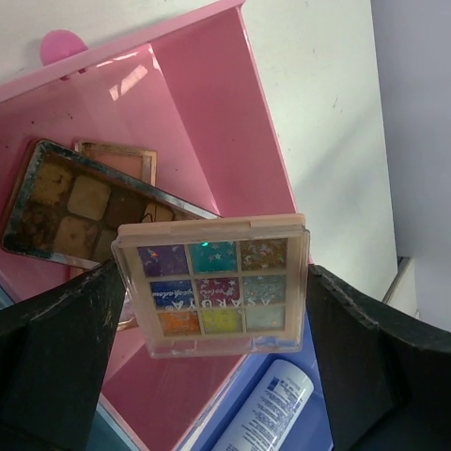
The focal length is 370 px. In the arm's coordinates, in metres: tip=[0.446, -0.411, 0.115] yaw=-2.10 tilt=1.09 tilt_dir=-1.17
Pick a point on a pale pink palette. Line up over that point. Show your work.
Pale pink palette: pixel (120, 155)
Going straight down, the gripper lands at: (213, 270)
Gap right in the picture ~ 0.009 m, after correcting for the viewing angle (in raw pixels, the point is left of the landing spot)
Gap up in the picture ~ 0.052 m
Picture right, in the arm's axes = (cos(yaw), sin(yaw)) = (cos(-2.10), sin(-2.10)) = (-0.505, -0.863)
Picture up, in the arm's axes = (-sin(yaw), cos(yaw)) = (0.863, -0.505)
Move = gap right * picture right + gap up * picture up = 0.009 * (-0.505, -0.863) + 0.052 * (0.863, -0.505) = (0.040, -0.034) m
Goal = tip + move = (0.446, -0.411) + (0.040, -0.034) = (0.486, -0.445) m
Length of the move = sqrt(0.040**2 + (-0.034)**2) = 0.052 m
Lined up to begin with (within 0.02 m)? 0.052 >= 0.02, so no
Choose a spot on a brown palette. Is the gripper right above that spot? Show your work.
Brown palette: pixel (69, 211)
Going straight down, the gripper lands at: (213, 270)
Gap right in the picture ~ -0.025 m
Gap up in the picture ~ 0.021 m
Picture right, in the arm's axes = (cos(yaw), sin(yaw)) = (cos(-2.10), sin(-2.10)) = (-0.505, -0.863)
Picture up, in the arm's axes = (-sin(yaw), cos(yaw)) = (0.863, -0.505)
Move = gap right * picture right + gap up * picture up = -0.025 * (-0.505, -0.863) + 0.021 * (0.863, -0.505) = (0.031, 0.011) m
Goal = tip + move = (0.446, -0.411) + (0.031, 0.011) = (0.477, -0.400) m
Length of the move = sqrt(0.031**2 + 0.011**2) = 0.033 m
Lined up (within 0.02 m)? 0.033 >= 0.02, so no
